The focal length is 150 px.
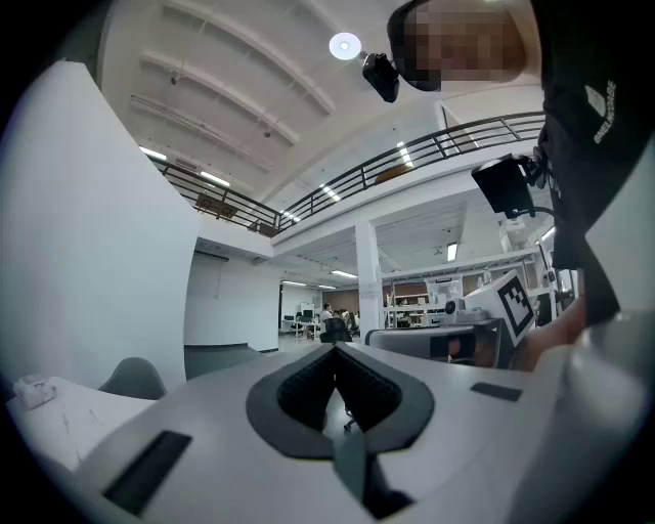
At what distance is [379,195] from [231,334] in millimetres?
4729

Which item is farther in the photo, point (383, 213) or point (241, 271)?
point (241, 271)

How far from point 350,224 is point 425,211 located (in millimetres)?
1045

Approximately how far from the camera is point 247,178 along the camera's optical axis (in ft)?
18.414

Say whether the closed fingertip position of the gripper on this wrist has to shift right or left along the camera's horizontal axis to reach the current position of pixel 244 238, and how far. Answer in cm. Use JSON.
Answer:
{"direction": "left", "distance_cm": 187.0}

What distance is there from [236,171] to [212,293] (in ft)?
15.958

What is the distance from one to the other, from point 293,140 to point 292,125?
0.506 metres

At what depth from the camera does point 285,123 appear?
3.642 metres

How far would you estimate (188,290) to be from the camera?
3.046 metres

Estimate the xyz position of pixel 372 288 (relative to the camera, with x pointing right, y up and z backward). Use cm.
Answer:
(52.8, -30.0, -180.5)

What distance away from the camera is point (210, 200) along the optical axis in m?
2.868

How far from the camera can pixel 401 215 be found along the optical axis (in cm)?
187.4

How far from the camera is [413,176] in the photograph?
1.586 metres

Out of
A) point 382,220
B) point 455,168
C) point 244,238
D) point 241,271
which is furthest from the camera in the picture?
point 241,271

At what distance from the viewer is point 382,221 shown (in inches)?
80.93

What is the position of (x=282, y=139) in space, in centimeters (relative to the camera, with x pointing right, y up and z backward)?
(-149.8, 411.2, -420.7)

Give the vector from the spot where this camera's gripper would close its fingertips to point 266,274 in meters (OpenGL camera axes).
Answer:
(-1.997, -0.321, -4.670)

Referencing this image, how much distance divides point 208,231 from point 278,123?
12.708ft

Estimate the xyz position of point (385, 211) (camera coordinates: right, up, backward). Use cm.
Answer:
(74.6, 68.0, -189.0)

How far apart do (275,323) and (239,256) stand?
2.429m

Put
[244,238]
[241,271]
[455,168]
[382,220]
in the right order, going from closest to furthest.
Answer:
[455,168] → [382,220] → [244,238] → [241,271]

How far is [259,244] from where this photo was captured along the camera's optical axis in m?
3.411

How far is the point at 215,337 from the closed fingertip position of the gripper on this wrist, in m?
4.747

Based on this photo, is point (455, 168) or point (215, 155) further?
point (215, 155)

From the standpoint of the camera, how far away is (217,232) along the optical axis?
273.0cm

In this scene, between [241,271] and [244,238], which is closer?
[244,238]

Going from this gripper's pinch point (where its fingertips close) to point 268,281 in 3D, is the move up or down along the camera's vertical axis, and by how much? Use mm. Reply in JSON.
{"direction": "down", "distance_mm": 554}
